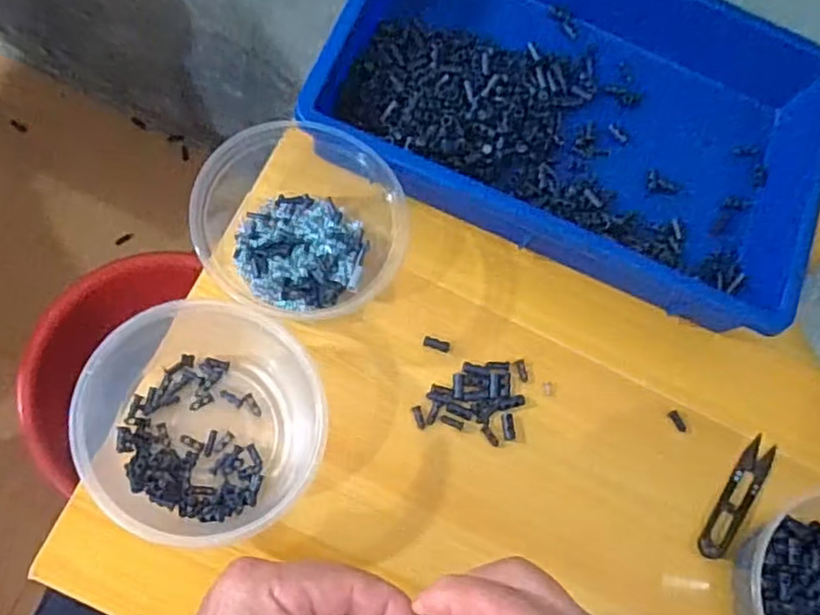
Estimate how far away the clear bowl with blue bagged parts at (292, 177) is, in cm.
45.9
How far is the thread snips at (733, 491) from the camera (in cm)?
47.8
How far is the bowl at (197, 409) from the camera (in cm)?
42.3
